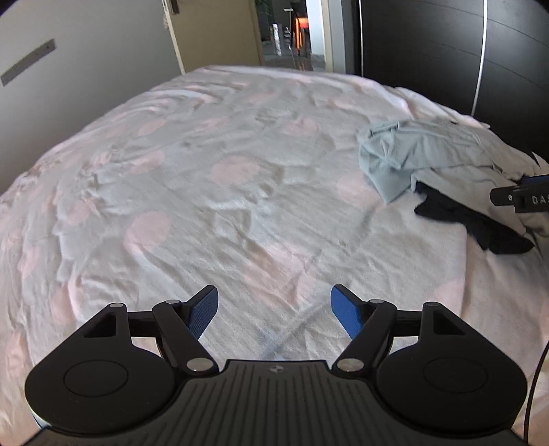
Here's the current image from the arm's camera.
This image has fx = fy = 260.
The distance between the lens and point (381, 322) is 82 mm.
Point (246, 316) is at a depth of 218 mm.
In this image, the depth of point (233, 22) is roughly 1457 mm.
The distance separating point (381, 322) and point (486, 191) is roughly 269 mm.
Between point (388, 327) and point (171, 136), the nearer to the camera turns out to be point (388, 327).
Between point (122, 153) and point (486, 191), the one lying at greater depth is point (122, 153).
